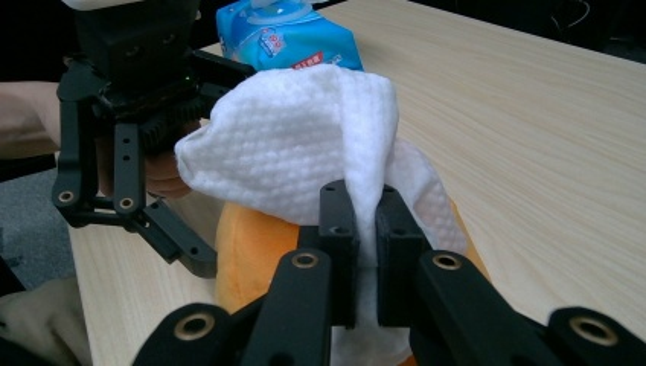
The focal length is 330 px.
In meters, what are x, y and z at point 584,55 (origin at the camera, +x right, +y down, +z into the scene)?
(0.329, -0.160, 0.414)

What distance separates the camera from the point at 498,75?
15.61 inches

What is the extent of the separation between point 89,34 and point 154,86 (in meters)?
0.036

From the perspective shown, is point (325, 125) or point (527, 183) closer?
point (325, 125)

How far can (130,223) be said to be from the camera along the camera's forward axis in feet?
0.485

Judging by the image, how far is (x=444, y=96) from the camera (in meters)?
0.372

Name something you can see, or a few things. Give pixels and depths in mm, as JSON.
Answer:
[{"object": "orange plush", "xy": [249, 252], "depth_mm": 116}, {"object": "white wipe", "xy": [305, 144], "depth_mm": 105}]

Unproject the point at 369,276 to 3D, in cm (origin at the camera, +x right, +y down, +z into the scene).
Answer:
(1.2, 2.4, 8.5)

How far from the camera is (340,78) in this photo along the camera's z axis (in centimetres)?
10.6

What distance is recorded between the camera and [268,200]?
11.1 centimetres

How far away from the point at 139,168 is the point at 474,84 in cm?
36.6

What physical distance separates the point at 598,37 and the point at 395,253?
6.103 feet

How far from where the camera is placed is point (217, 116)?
0.099 meters

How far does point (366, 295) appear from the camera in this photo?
0.276ft

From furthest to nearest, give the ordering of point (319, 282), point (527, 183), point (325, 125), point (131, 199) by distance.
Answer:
point (527, 183) → point (131, 199) → point (325, 125) → point (319, 282)

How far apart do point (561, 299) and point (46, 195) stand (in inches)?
66.75

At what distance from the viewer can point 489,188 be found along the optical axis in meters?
0.270
